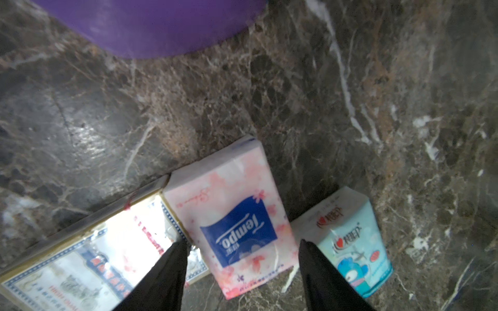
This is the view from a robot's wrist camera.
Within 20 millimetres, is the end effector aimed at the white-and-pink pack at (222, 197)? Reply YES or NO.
NO
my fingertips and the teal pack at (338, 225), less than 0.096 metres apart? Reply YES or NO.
YES
